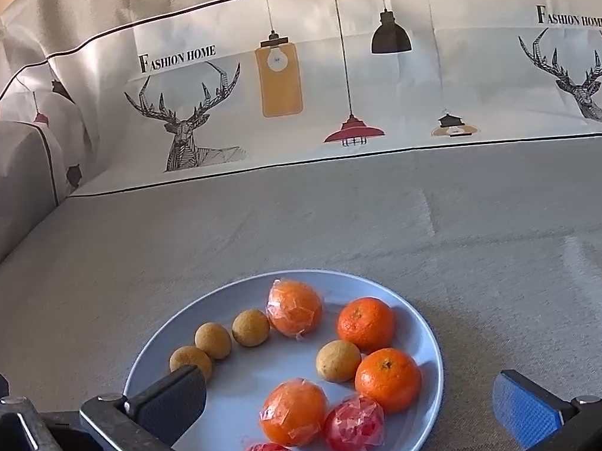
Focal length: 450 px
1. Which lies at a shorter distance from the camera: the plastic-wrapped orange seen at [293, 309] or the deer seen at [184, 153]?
The plastic-wrapped orange
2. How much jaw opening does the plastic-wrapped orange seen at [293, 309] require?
0.037 m
